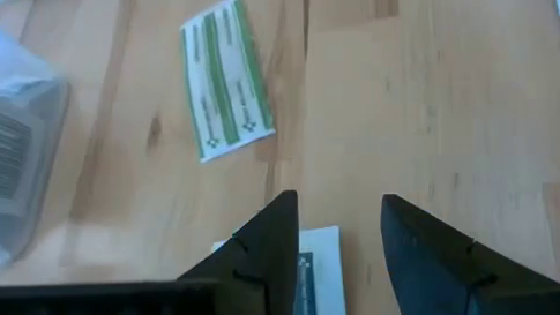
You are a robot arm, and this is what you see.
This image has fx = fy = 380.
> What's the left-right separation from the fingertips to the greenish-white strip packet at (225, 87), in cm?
5 centimetres to the left
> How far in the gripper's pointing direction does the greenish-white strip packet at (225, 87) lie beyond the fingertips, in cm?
9 centimetres
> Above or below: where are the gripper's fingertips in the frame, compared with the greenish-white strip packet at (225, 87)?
below
